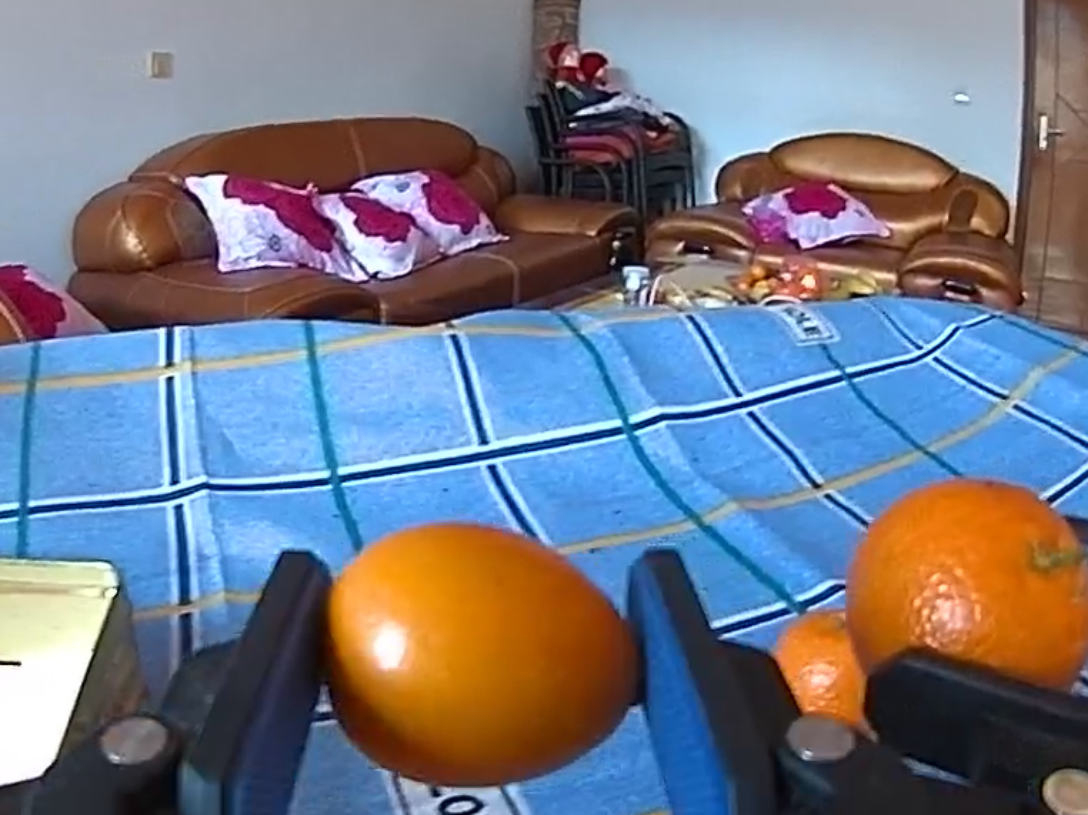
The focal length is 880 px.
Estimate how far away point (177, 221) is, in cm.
248.8
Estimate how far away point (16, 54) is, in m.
2.31
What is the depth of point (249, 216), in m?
2.48
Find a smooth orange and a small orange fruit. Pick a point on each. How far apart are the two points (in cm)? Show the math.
Smooth orange: pixel (483, 662), depth ≈ 9.5 cm
Small orange fruit: pixel (974, 573), depth ≈ 11.4 cm
Difference in the image plane ≈ 7.5 cm
Depth difference = 11.4 − 9.5 = 1.9 cm
Distance = √(difference in the image plane² + depth difference²) = √(7.5² + 1.9²) = 7.7 cm
